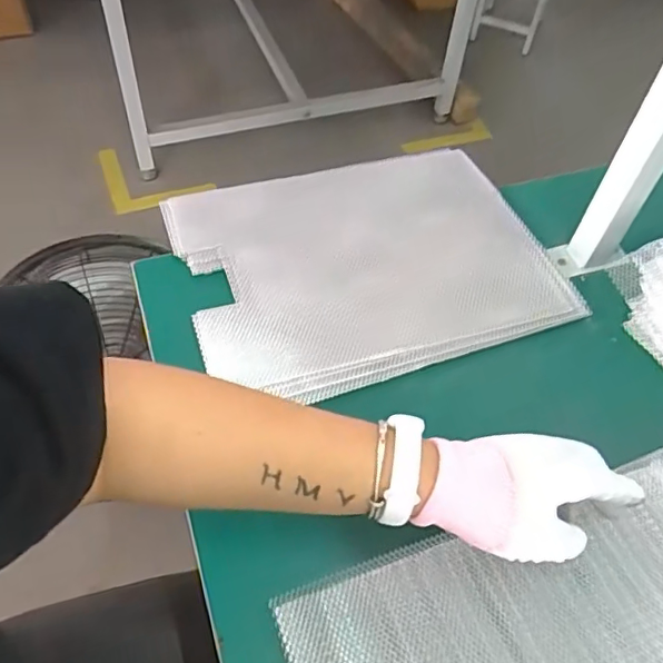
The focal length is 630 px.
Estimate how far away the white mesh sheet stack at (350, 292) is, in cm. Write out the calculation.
Edge pixels: (198, 348), (547, 252)
True size: about 34.4 cm
Apparent size = sqrt((547 - 198)^2 + (348 - 252)^2) = 362 px
Distance from the camera = focal length * true size / apparent size = 630 * 34.4 / 362 = 59.9 cm
